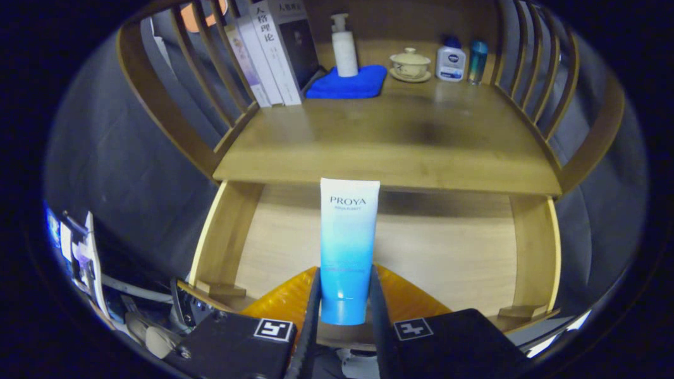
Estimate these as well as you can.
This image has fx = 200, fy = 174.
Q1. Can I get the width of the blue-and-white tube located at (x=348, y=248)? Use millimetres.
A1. 33 millimetres.

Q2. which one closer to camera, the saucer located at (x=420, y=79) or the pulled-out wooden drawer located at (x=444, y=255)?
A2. The pulled-out wooden drawer.

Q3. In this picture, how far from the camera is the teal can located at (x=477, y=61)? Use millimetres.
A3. 287 millimetres.

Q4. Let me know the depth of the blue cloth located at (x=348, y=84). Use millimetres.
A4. 349 millimetres.

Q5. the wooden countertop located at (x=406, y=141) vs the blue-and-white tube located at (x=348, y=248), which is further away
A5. The wooden countertop.

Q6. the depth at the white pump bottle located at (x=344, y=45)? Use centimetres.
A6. 31.3 centimetres.

